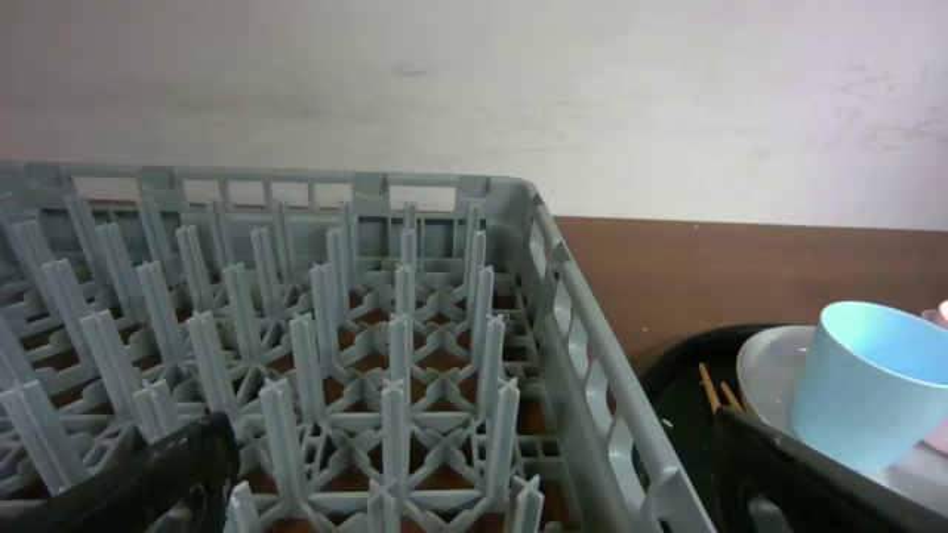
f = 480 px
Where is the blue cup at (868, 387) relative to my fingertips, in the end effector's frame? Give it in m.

Right: 0.215 m, down: 0.101 m, forward: 0.134 m

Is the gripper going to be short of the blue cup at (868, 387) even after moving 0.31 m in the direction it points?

No

